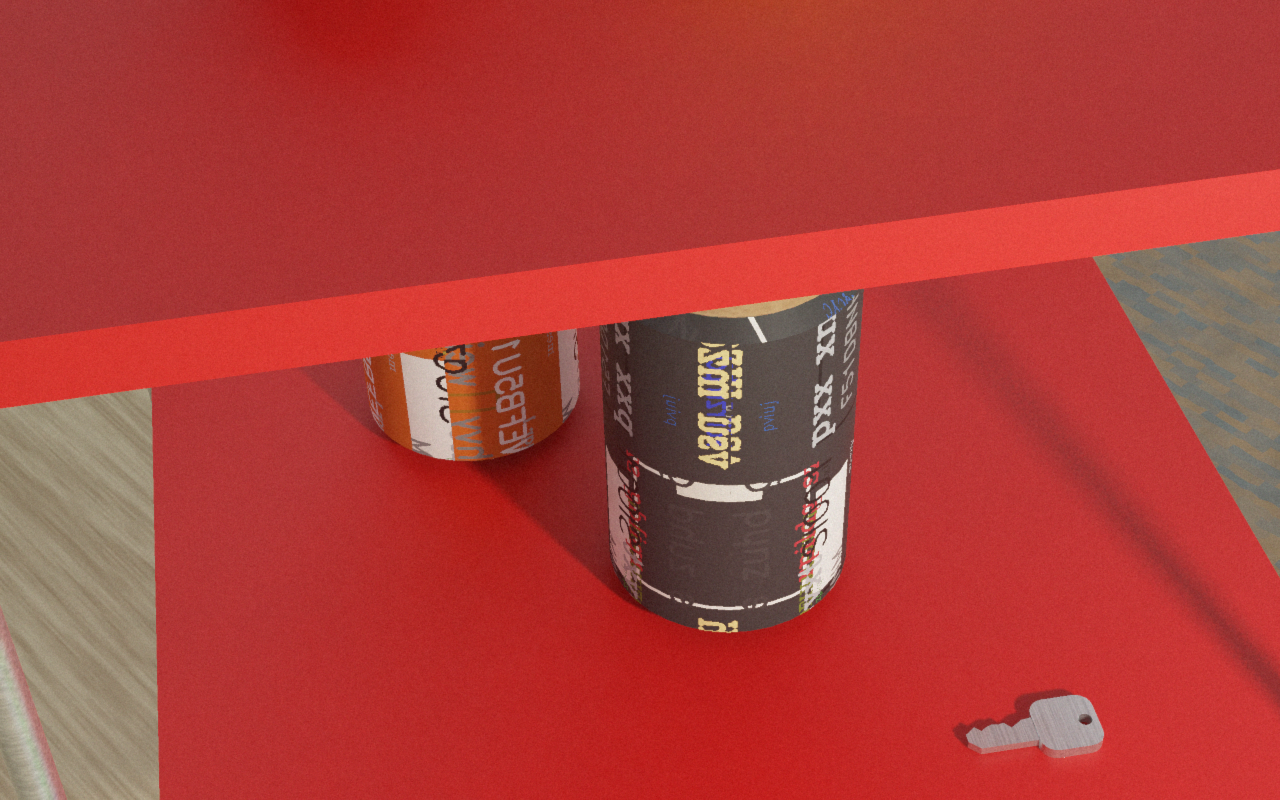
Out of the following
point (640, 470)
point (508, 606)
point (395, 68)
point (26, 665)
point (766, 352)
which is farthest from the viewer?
point (26, 665)

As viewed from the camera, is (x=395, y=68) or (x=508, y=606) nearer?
(x=395, y=68)

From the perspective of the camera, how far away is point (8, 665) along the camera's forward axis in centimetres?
37.0

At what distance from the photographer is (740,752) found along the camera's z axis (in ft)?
1.895

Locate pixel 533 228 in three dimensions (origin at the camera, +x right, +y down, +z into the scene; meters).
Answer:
(-0.018, -0.029, 0.345)

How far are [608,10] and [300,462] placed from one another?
309 mm

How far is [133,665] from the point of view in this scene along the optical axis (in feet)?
3.137

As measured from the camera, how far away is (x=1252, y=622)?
2.000 ft

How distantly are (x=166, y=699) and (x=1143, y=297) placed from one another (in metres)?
1.752

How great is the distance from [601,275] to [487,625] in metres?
0.292

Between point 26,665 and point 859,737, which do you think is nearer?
point 859,737

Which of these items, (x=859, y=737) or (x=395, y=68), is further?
(x=859, y=737)

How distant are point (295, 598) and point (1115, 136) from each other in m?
0.343

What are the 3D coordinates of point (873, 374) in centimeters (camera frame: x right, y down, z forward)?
(8.0, -0.9, 69.7)

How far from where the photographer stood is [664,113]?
370 mm

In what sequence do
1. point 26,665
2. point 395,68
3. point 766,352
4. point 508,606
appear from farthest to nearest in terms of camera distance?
1. point 26,665
2. point 508,606
3. point 766,352
4. point 395,68

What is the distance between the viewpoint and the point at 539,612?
2.030 feet

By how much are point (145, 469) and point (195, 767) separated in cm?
50.0

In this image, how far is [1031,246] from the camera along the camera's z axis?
354 millimetres

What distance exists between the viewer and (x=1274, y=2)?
39.4 centimetres

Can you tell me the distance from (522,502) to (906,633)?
0.131 m

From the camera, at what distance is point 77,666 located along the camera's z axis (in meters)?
0.957

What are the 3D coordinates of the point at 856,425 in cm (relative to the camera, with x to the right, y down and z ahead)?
(7.2, 0.9, 67.8)
